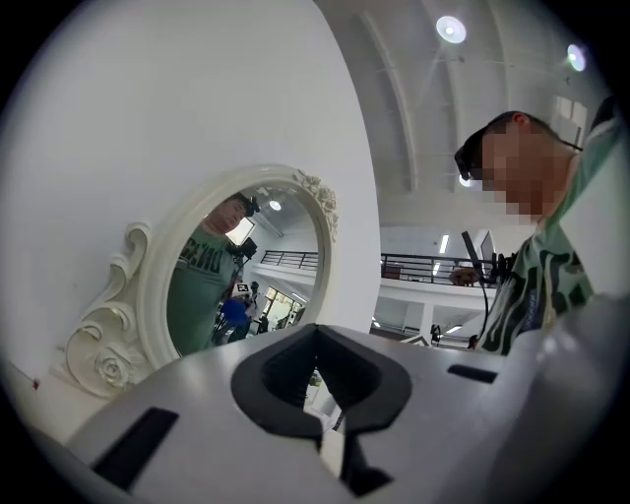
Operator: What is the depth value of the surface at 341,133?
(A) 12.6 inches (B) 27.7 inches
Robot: B
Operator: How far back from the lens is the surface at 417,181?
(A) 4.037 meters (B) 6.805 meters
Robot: A
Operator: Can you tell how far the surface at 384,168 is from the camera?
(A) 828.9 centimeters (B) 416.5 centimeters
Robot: B
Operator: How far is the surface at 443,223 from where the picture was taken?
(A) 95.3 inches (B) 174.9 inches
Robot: B
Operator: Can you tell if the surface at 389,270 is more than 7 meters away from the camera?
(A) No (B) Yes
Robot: A
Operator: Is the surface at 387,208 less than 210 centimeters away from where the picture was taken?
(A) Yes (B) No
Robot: B
